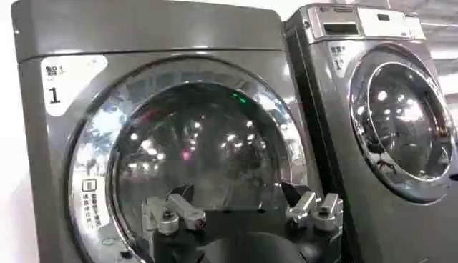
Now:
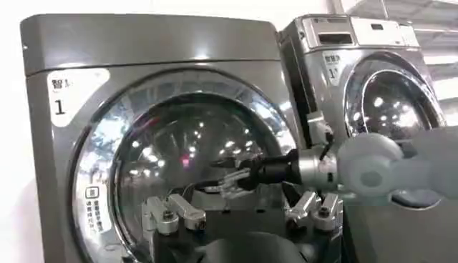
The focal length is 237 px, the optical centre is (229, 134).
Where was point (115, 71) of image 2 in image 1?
[113, 58]
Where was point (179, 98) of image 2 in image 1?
[179, 88]
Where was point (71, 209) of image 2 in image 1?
[67, 203]
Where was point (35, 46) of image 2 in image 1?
[27, 31]
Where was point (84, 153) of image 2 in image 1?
[81, 144]
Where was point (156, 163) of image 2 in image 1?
[155, 156]
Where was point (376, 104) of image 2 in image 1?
[380, 98]
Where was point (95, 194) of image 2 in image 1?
[92, 186]
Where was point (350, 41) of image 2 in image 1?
[356, 32]
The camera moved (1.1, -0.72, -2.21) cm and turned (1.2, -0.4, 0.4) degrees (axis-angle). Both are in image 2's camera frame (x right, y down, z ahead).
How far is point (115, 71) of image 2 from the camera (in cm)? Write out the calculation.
Same point in image 1: (113, 58)
Lens distortion: small
Corrected for the turn = (113, 58) rotated by (-1.2, 0.4, -0.4) degrees = (115, 64)
Disparity in y = 64 − 71 = -7 px, too small to triangulate
Depth ≈ 54.9 cm
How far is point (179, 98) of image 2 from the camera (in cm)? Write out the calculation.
Same point in image 1: (179, 88)
Lens distortion: small
Corrected for the turn = (179, 88) rotated by (-1.2, 0.4, -0.4) degrees = (181, 94)
Disparity in y = 94 − 98 = -4 px, too small to triangulate
Depth ≈ 57.6 cm
